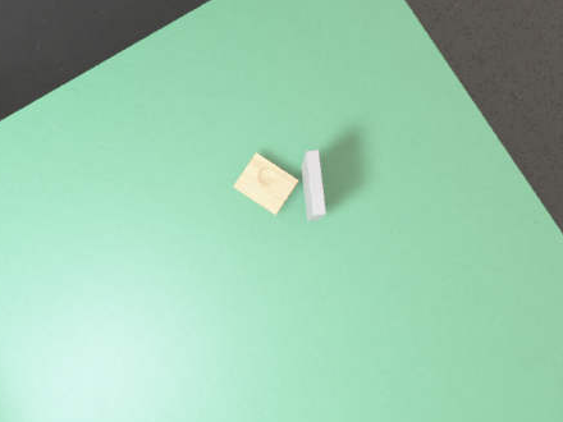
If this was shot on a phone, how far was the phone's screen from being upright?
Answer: 84 deg.
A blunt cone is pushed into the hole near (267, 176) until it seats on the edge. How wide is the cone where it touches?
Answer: 2 cm.
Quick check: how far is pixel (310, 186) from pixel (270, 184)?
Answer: 9 cm.
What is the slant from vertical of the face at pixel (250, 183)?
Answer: 90 deg.
